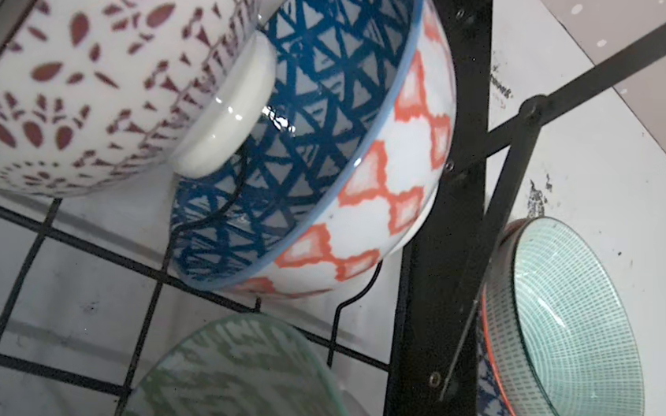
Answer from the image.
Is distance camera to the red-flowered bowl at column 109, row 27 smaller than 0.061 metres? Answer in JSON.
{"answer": false}
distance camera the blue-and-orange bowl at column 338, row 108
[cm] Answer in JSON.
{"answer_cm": 22.2}
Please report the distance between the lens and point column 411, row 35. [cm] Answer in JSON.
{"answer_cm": 13.5}
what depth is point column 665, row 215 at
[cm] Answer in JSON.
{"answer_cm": 54.8}
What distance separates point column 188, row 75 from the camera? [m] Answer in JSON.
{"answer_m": 0.127}
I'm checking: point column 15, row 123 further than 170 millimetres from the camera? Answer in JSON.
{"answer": false}
